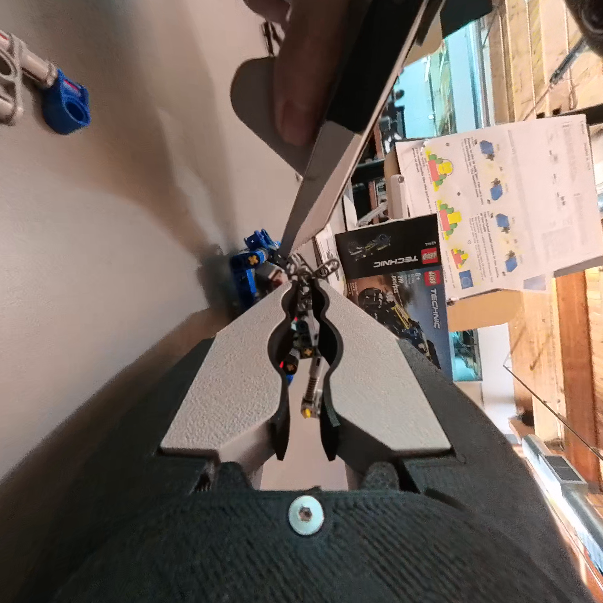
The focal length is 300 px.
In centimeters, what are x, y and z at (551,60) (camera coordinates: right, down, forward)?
(350.8, -337.0, 419.7)

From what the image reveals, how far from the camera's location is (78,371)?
3.28 inches

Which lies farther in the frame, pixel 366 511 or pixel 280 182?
pixel 280 182

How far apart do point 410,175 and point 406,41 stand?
0.46m

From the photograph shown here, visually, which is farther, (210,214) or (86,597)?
(210,214)

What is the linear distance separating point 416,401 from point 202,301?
10.2 centimetres

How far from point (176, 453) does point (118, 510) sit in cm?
1.3

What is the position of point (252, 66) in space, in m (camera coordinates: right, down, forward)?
(-0.019, -0.094, 0.121)

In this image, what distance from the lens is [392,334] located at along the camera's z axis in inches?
3.77

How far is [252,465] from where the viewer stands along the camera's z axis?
7.2 cm

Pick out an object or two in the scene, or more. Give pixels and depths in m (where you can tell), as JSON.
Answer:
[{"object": "toy set box", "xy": [402, 285], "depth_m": 0.416}, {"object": "window", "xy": [433, 97]}]

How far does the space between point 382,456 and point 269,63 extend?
143mm

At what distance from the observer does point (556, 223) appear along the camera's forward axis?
56.3 centimetres

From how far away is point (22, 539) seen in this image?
0.219ft

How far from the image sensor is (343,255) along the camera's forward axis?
1.427 feet

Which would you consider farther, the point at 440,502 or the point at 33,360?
the point at 33,360

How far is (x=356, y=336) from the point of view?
0.10 m

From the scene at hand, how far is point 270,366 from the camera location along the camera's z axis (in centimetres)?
8.4
